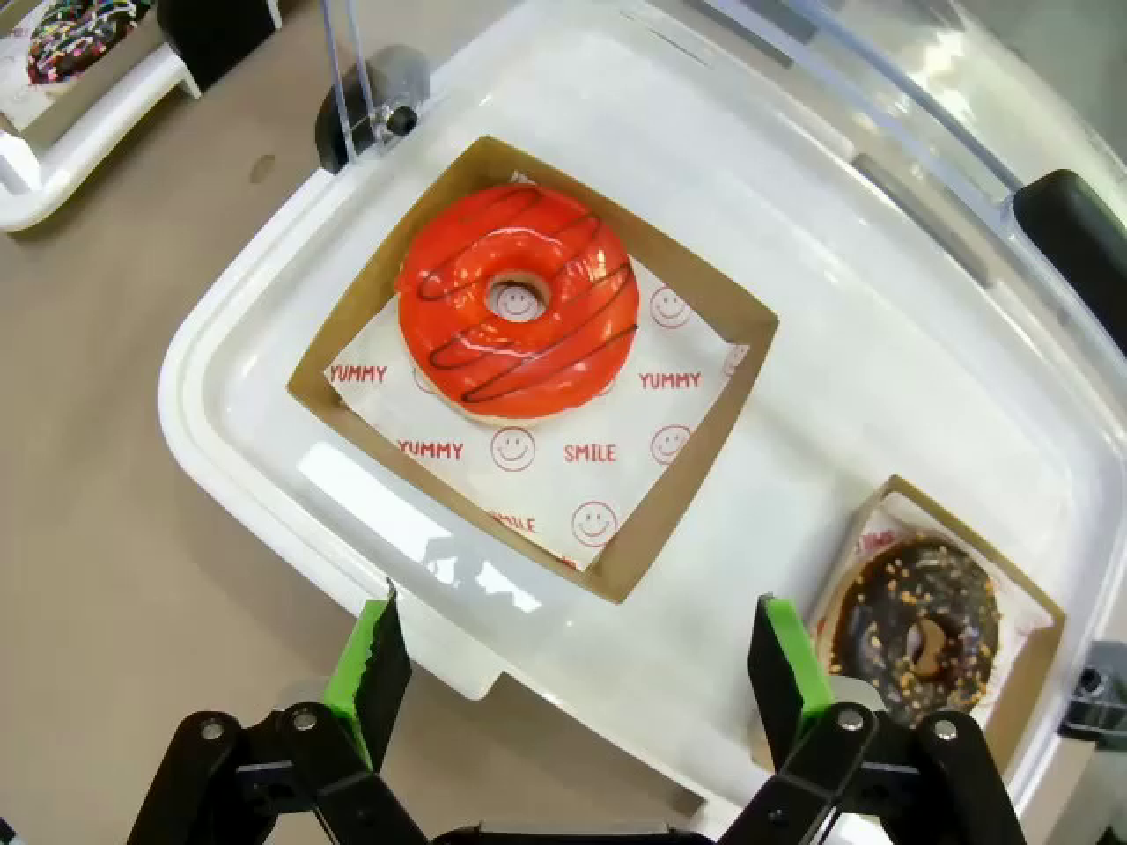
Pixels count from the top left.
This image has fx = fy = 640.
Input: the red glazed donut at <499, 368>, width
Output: About 8.7 centimeters
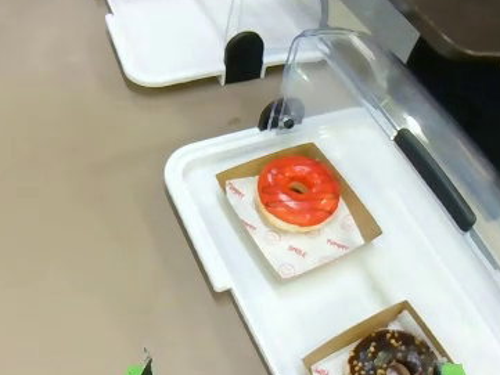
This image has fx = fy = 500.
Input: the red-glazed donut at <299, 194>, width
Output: About 8.7 centimeters
